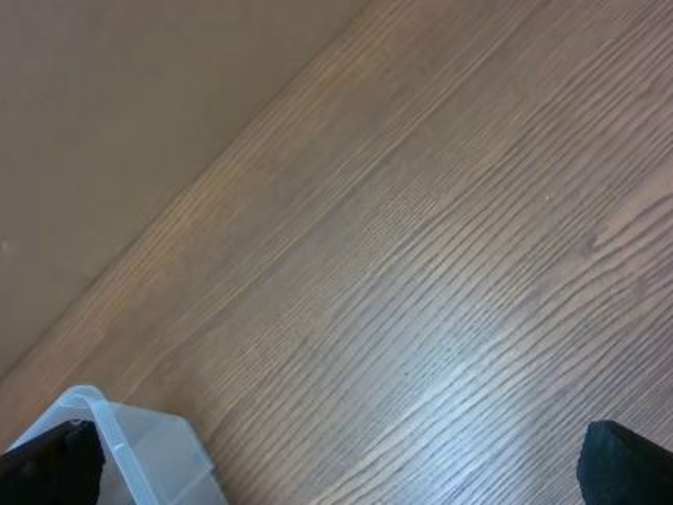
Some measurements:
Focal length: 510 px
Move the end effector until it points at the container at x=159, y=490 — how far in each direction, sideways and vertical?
13.3 centimetres to the left / 24.3 centimetres down

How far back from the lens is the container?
around 38.1 centimetres

